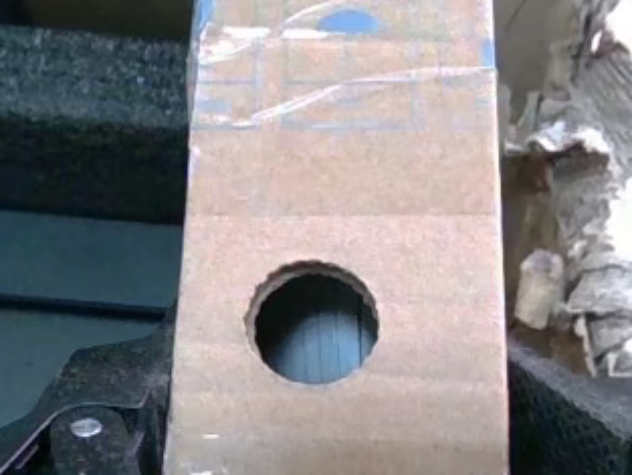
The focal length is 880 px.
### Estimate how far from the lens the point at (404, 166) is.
0.133 m

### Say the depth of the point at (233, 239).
0.128 m

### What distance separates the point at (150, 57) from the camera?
0.359 m

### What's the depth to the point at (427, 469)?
0.120 m

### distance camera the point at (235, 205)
0.130 m

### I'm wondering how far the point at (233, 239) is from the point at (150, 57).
0.248 m

